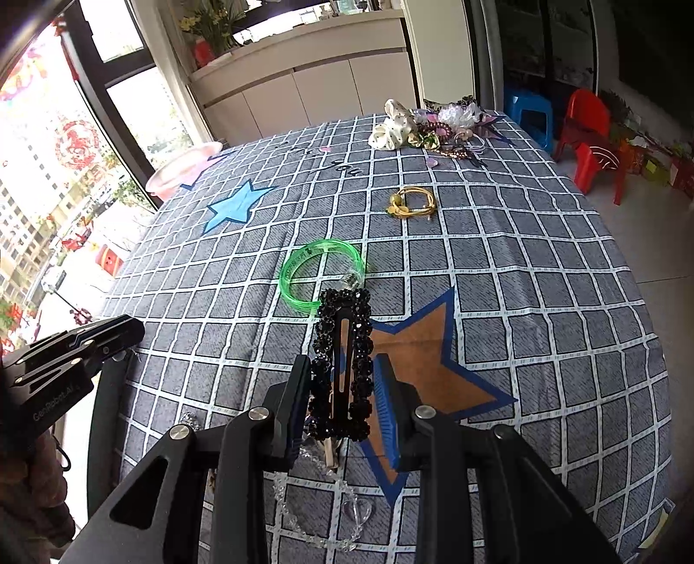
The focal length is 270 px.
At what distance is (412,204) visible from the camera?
0.898 feet

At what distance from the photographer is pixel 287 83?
1.02 meters

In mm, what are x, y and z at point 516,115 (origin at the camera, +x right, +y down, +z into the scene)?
(899, -919, 893)

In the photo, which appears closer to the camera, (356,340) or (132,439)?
(356,340)

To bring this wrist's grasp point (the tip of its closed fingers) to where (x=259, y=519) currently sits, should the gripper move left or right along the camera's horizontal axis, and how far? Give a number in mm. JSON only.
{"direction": "left", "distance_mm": 18}

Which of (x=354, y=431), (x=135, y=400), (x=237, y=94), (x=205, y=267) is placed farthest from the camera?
(x=237, y=94)

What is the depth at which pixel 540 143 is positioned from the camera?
991mm

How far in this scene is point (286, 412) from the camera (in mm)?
77

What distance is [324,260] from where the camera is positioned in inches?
10.13

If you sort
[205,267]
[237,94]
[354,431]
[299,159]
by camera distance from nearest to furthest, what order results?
[354,431] → [205,267] → [299,159] → [237,94]

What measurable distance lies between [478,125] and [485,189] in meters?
0.18

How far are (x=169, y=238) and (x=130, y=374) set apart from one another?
0.24m

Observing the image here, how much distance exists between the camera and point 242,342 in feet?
0.74

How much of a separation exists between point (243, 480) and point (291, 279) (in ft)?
0.71

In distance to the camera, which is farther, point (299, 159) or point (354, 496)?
point (299, 159)

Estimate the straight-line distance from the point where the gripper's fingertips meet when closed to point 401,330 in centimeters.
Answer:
8.2

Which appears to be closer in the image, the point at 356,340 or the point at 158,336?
the point at 356,340

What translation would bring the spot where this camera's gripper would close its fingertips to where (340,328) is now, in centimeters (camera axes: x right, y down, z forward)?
(-0.1, -2.1, 0.1)

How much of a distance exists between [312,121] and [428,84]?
0.64 meters

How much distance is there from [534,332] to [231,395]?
24.7cm

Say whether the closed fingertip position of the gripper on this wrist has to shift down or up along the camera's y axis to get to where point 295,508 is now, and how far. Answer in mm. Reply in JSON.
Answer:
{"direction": "down", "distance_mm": 108}

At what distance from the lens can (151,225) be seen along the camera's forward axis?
44.0 cm

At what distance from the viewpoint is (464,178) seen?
0.28 meters

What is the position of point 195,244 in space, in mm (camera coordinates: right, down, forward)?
(-208, -76, 340)

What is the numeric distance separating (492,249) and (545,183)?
0.581 feet

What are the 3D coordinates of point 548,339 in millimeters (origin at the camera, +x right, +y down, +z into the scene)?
(161, 33, 157)

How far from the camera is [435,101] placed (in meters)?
0.95
